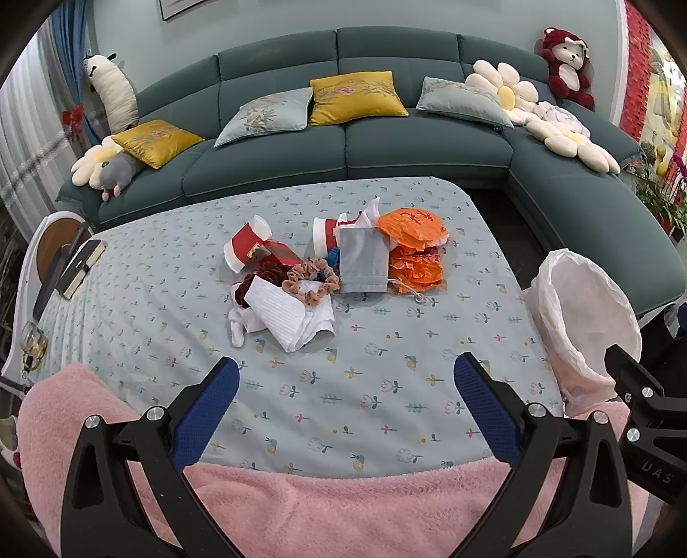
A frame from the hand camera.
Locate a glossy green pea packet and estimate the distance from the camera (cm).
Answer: I don't see any glossy green pea packet in this image.
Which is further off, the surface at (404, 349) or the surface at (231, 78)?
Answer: the surface at (231, 78)
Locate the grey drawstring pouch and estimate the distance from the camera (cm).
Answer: (364, 262), 36.8cm
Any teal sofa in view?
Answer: yes
